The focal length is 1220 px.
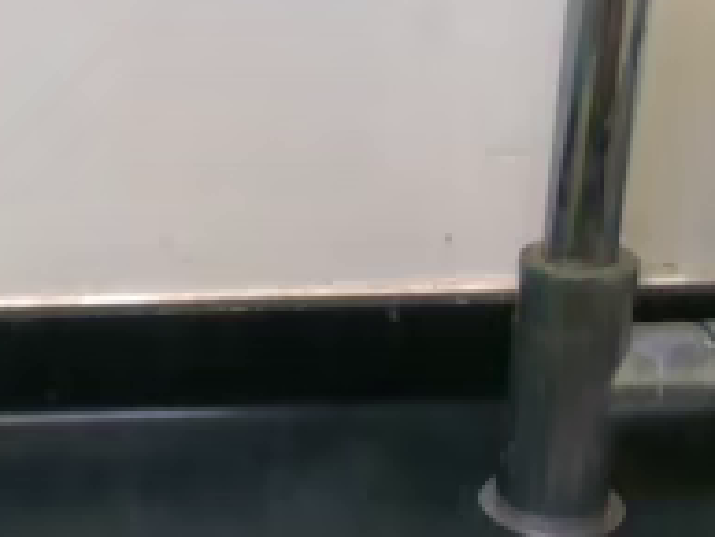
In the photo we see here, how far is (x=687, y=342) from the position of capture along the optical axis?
1.380 ft

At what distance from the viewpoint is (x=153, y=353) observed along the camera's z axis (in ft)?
1.598

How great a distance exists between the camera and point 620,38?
38.5cm

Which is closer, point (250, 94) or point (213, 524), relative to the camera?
point (213, 524)

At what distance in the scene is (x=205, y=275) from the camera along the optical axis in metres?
0.496

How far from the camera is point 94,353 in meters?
0.484

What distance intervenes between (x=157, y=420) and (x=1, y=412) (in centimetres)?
6.6

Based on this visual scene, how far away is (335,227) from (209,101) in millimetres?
71

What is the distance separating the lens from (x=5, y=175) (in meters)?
0.471

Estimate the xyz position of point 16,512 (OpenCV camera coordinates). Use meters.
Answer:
(-0.122, 0.087, 0.417)

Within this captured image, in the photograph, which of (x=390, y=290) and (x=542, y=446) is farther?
(x=390, y=290)

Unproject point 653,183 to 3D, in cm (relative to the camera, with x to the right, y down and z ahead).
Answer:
(11.2, -3.1, 51.2)

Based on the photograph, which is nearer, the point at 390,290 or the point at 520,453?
the point at 520,453

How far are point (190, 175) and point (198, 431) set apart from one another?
0.101 metres

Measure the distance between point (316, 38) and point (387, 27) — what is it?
2.6 centimetres

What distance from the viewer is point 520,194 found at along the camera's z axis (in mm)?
503

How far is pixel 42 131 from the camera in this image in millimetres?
468
